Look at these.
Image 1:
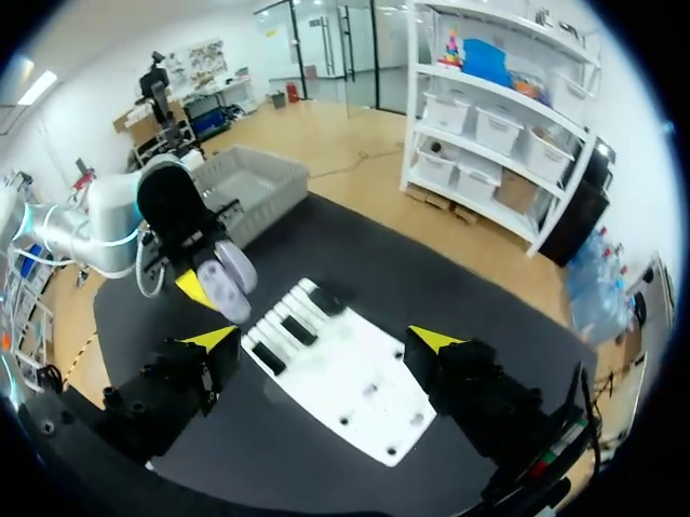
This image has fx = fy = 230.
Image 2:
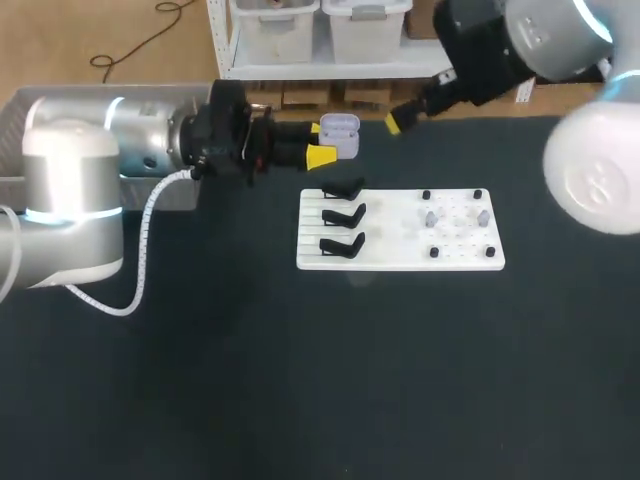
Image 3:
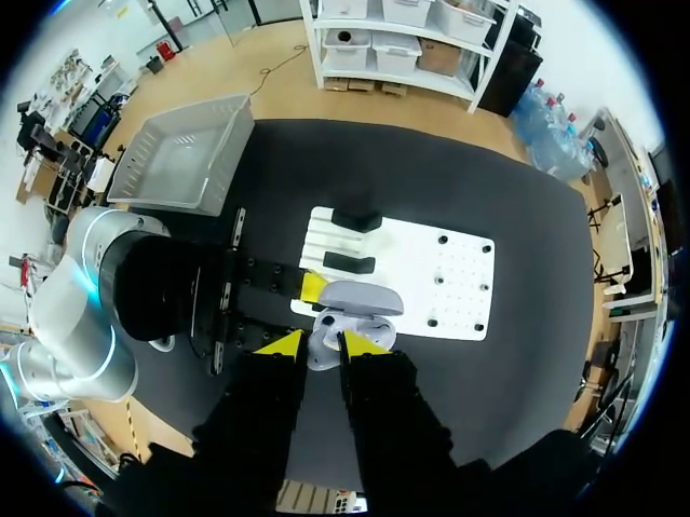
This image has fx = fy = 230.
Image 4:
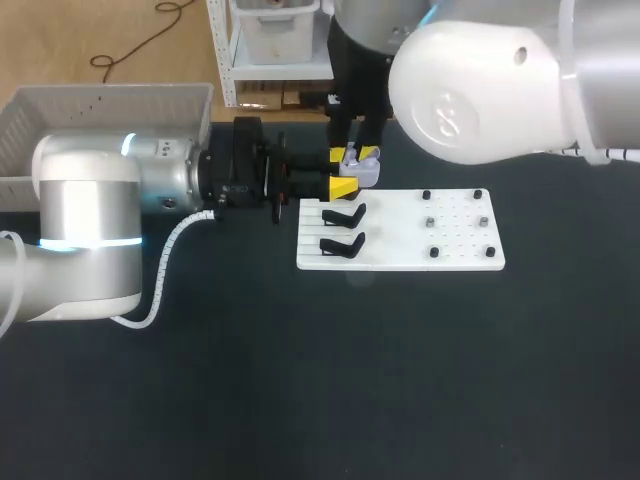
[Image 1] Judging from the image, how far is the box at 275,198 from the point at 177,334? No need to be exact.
0.3 meters

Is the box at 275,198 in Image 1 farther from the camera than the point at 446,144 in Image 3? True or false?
True

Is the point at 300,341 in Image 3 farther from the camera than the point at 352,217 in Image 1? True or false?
False

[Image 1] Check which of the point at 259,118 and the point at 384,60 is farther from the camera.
The point at 259,118

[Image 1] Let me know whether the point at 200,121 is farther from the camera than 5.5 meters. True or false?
False

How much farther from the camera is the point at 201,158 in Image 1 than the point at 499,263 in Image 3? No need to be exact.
1.7 meters

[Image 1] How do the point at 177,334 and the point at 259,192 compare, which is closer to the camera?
The point at 177,334

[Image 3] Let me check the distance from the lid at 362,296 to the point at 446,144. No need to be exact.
0.4 meters

